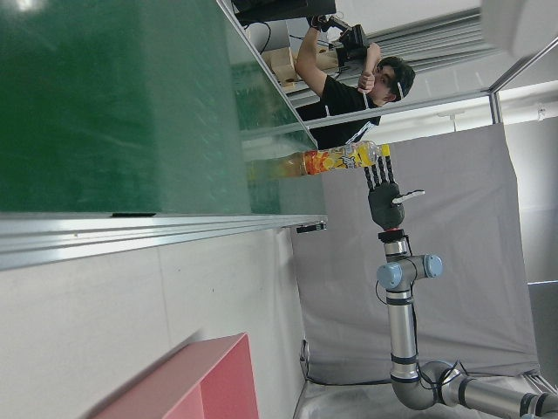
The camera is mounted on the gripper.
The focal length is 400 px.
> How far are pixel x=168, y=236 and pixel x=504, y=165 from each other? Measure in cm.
168.1 centimeters.
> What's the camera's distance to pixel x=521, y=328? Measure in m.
1.605 meters.
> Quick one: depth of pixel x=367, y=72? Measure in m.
2.090 meters.
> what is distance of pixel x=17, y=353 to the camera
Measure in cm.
37.4 centimeters.
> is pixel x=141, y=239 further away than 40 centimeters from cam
No.
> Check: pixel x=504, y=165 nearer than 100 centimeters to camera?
No.
